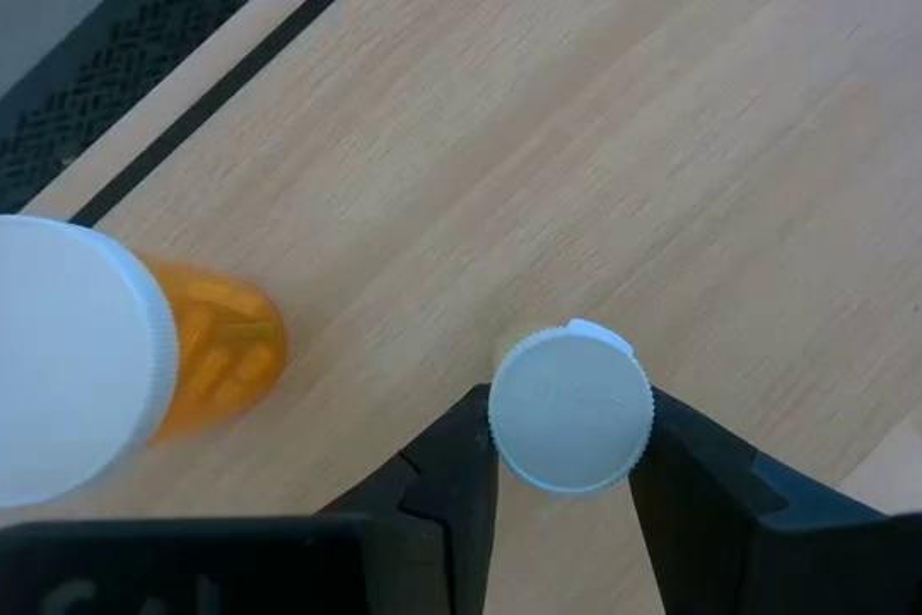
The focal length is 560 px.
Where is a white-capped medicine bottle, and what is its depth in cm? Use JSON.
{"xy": [571, 410], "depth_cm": 8.9}
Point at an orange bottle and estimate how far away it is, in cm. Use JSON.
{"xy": [214, 349], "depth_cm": 12.1}
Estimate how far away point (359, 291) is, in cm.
15.2
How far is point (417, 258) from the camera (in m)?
0.15
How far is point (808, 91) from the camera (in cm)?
15.7
